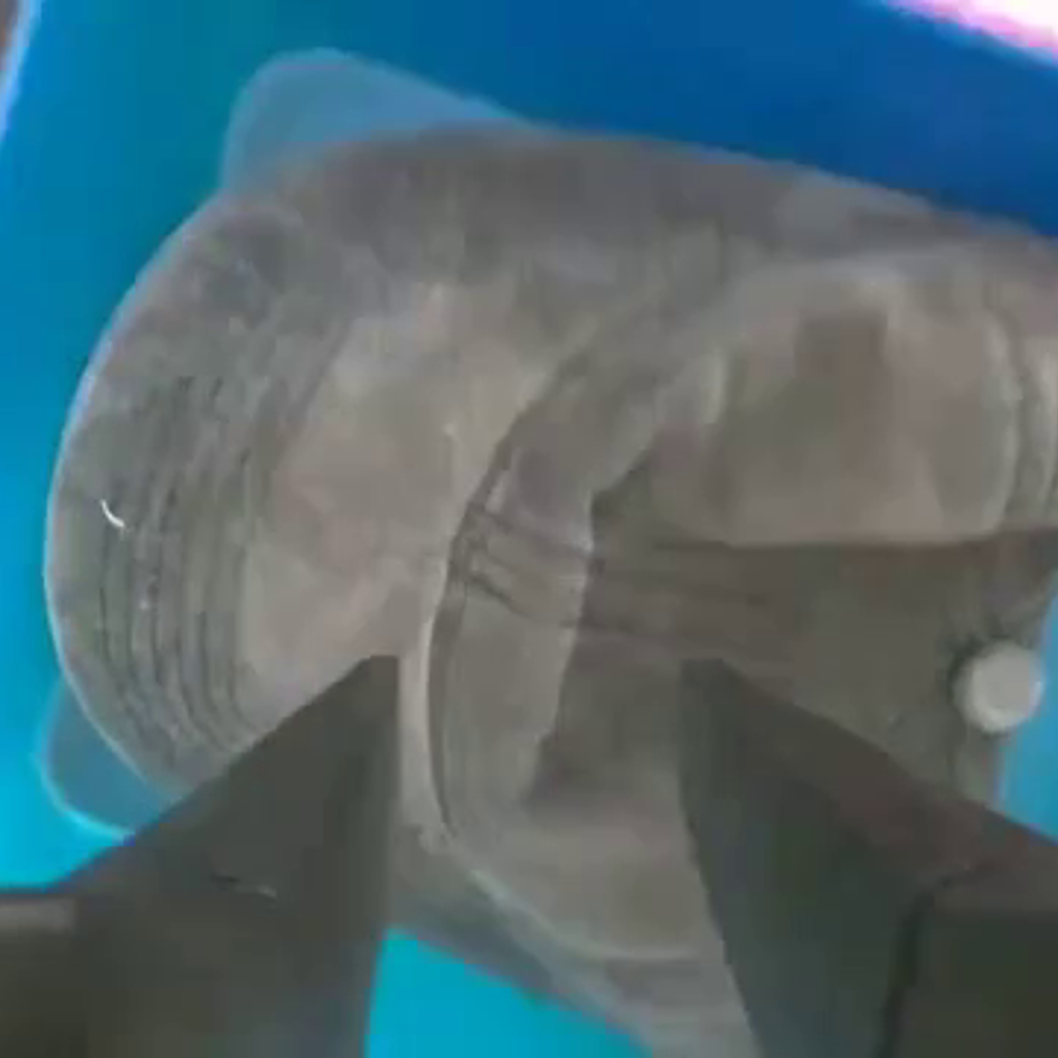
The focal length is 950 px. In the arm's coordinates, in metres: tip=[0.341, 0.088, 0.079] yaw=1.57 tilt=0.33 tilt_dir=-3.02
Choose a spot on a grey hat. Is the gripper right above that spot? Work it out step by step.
Grey hat: pixel (703, 559)
Where the gripper would land: (538, 657)
Offset right in the picture ≈ 0.027 m
Offset up in the picture ≈ 0.013 m
Picture right, in the arm's axes = (cos(yaw), sin(yaw)) = (cos(1.57), sin(1.57)) = (0.001, 1.000)
Picture up, in the arm's axes = (-sin(yaw), cos(yaw)) = (-1.000, 0.001)
Move = offset right * picture right + offset up * picture up = 0.027 * (0.001, 1.000) + 0.013 * (-1.000, 0.001) = (-0.013, 0.027) m
Target = tip + move = (0.341, 0.088) + (-0.013, 0.027) = (0.328, 0.115) m
Length of the move = sqrt((-0.013)^2 + 0.027^2) = 0.030 m
Lined up (within 0.02 m)? 0.030 >= 0.02, so no
